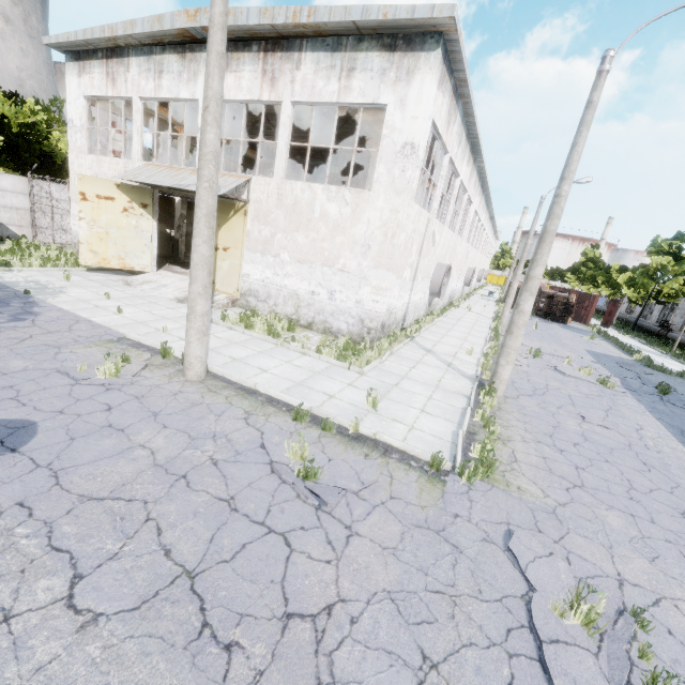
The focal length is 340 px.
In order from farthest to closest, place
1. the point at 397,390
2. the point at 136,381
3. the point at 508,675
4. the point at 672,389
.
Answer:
the point at 672,389, the point at 397,390, the point at 136,381, the point at 508,675

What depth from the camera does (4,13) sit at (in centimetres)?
5897

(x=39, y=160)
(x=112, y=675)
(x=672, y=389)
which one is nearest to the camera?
(x=112, y=675)

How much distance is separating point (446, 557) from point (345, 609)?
5.19 ft

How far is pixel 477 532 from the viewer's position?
494 cm

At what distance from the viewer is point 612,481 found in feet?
22.9

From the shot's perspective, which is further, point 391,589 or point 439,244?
point 439,244

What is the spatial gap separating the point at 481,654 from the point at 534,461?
15.1 feet

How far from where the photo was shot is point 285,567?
388 cm

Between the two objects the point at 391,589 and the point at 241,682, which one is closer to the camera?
the point at 241,682

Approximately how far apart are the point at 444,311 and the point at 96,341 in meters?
20.6

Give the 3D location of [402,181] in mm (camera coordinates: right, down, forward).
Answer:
(1979, -5273, 11211)

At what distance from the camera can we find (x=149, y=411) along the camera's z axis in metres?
6.30

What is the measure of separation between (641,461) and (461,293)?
31.0m

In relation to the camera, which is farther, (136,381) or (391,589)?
(136,381)

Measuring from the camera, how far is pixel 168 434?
5.79 meters

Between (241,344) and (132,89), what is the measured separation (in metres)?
13.9

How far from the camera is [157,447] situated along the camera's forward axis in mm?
5402

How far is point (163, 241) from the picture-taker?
24000mm

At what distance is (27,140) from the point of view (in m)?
21.0

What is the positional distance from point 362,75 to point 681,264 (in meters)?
37.0

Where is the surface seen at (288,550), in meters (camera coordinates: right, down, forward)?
(-0.65, 2.49, 4.09)

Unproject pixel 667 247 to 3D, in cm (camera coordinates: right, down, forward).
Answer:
(3038, -886, 3203)
